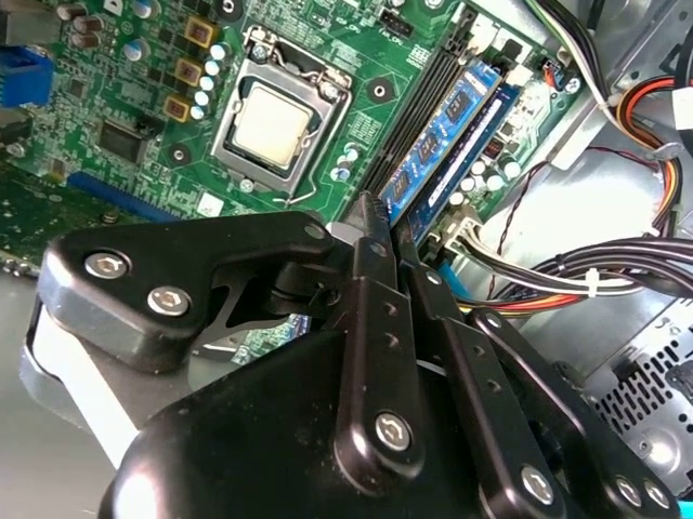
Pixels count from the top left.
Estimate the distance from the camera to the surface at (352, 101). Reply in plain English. Around 20.0 cm.
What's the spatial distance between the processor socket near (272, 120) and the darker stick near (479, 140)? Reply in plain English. roughly 9.4 cm
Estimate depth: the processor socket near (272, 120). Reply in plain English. 20.1 cm.
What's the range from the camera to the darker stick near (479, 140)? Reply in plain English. That's 18.1 cm.
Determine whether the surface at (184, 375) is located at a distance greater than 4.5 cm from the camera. Yep.
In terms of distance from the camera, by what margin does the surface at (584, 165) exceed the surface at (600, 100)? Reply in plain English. My estimate is 4.2 cm.
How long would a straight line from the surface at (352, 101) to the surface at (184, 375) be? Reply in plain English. It's about 15.8 cm.
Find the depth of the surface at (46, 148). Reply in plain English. The surface at (46, 148) sits about 22.2 cm away.
